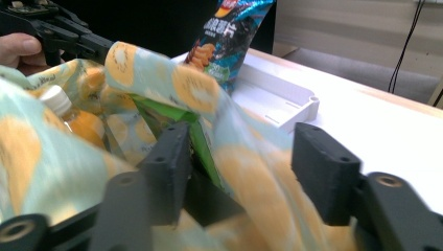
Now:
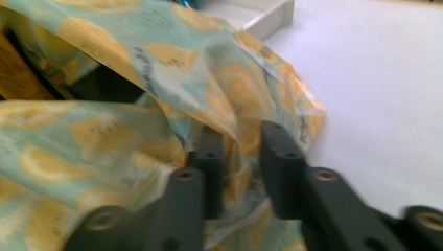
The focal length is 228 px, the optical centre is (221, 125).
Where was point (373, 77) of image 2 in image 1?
hidden
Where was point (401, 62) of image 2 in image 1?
[414, 175]
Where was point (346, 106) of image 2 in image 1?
hidden
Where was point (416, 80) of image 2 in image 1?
[428, 197]
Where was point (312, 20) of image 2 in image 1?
[334, 116]
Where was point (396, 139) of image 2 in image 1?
out of view
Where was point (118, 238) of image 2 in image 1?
on the gripper
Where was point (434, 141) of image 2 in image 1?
out of view
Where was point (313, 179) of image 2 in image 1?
on the gripper
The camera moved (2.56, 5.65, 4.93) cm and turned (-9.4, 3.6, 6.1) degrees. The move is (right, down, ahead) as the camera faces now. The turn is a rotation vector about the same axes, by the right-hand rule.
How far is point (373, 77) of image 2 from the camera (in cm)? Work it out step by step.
Match in image 1: hidden, so can't triangulate
Depth by eye ~ 22.9 cm
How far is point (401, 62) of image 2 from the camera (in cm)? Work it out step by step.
Match in image 1: (414, 175)
Lens distortion: small
Without the rotation = (414, 175) rotated by (9.4, -3.6, -6.1) degrees = (390, 117)
Parallax in y = 117 - 62 = 55 px
Pixels from centre = 117 - 125 = -8 px
Depth = (focal length * move down - pixels from centre * move ahead) / parallax = (228 * 5.65 - (-8) * 4.93) / 55 = (1288.2 - (-39.44)) / 55 = 1327.64 / 55 = 24.1 cm
